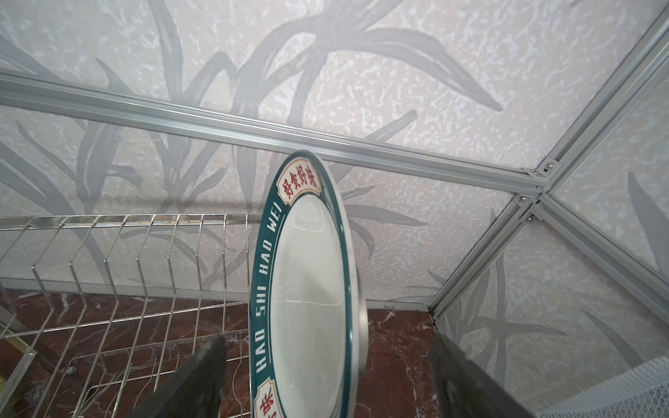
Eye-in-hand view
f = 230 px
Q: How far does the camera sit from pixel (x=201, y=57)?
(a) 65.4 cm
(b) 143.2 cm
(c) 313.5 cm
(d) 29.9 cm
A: d
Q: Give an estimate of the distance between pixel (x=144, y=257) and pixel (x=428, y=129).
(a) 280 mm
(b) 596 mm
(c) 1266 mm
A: b
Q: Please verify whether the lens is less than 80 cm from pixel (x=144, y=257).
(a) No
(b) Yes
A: b
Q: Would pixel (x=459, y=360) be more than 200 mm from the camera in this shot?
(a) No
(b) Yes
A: a
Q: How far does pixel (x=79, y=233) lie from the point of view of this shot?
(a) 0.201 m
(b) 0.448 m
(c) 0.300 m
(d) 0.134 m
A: b
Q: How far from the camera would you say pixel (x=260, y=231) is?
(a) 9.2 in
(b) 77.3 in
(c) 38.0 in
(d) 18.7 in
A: a
